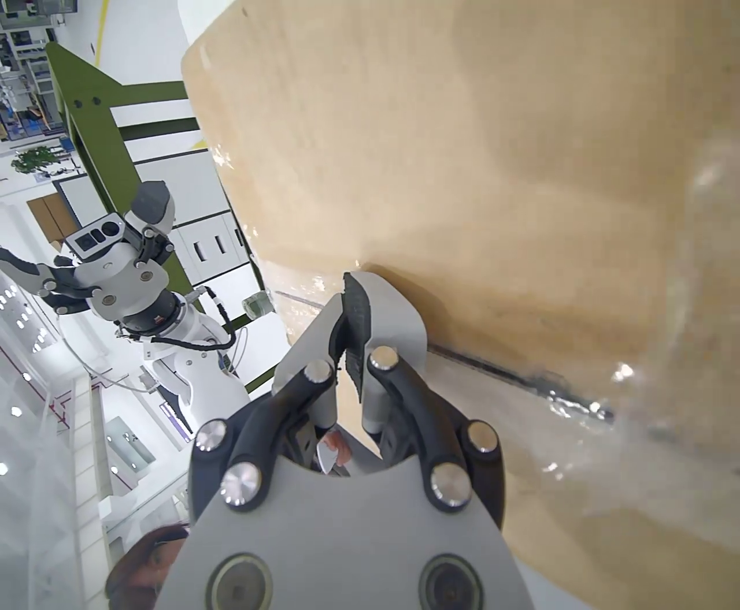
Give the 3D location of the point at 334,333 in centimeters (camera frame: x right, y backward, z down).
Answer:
(-1.0, -10.6, 1.6)

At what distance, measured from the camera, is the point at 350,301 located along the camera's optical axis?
0.376ft

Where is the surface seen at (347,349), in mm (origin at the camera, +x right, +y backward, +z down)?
(-5, -119, 25)

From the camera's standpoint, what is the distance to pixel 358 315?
0.351 feet

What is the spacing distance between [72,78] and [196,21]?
0.673 ft

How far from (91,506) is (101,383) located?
197.2 cm

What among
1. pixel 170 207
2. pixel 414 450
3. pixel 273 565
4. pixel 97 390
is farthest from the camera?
pixel 97 390

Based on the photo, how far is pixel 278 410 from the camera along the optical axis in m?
0.070

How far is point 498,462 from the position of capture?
0.202ft

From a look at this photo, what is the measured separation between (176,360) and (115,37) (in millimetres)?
3281

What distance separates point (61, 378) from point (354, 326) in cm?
702.9

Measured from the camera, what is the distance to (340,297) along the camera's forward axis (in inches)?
4.88

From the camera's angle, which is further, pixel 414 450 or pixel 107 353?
pixel 107 353

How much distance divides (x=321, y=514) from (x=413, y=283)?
80 millimetres

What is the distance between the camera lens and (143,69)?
1.956 m

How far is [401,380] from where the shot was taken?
0.250 ft

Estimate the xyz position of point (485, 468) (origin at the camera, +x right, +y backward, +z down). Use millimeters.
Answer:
(29, -60, 41)

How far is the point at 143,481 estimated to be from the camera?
4.140 m

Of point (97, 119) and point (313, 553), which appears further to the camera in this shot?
point (97, 119)

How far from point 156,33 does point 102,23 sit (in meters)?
1.182

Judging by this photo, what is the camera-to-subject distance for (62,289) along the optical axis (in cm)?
22.3

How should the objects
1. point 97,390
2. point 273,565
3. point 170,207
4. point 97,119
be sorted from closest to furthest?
point 273,565 → point 170,207 → point 97,119 → point 97,390

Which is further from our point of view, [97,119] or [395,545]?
[97,119]
